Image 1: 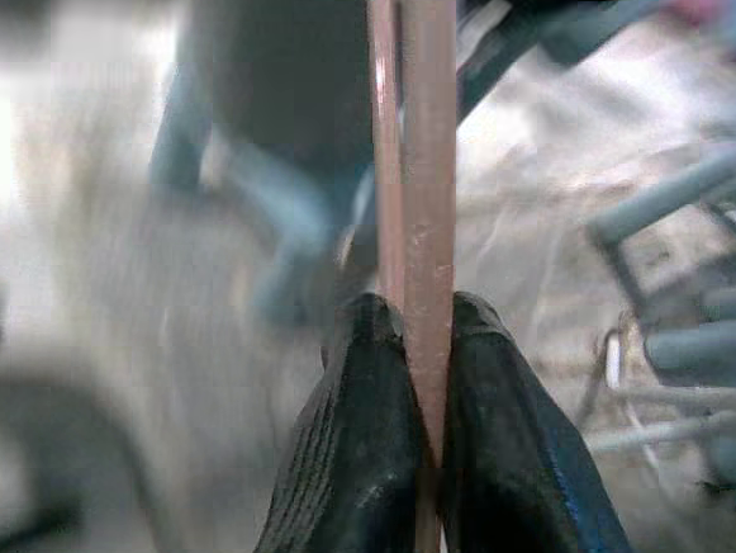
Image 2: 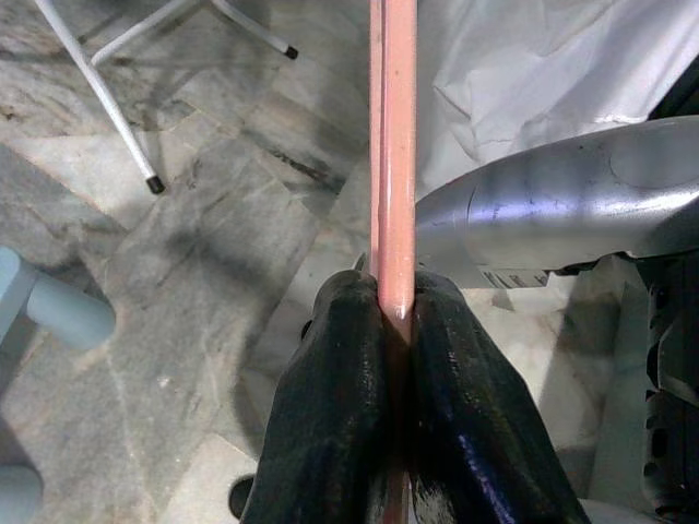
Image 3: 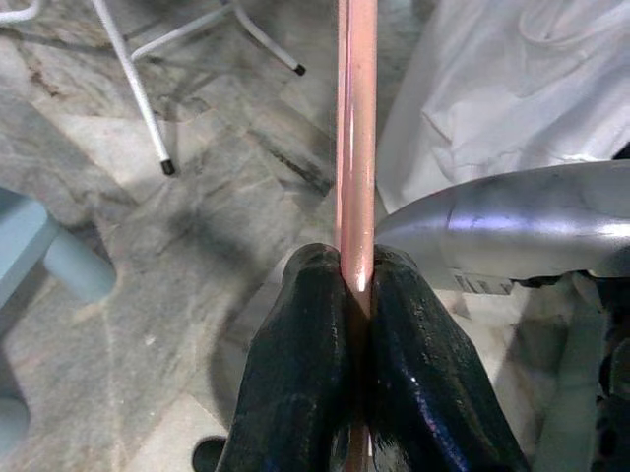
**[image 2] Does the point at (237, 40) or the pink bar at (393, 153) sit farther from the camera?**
The point at (237, 40)

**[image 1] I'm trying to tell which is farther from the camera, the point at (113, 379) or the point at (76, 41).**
The point at (76, 41)

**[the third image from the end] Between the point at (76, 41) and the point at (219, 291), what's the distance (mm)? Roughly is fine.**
About 507 mm

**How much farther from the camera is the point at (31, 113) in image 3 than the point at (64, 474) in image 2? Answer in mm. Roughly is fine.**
216 mm

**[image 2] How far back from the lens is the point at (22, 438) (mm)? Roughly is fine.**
About 673 mm

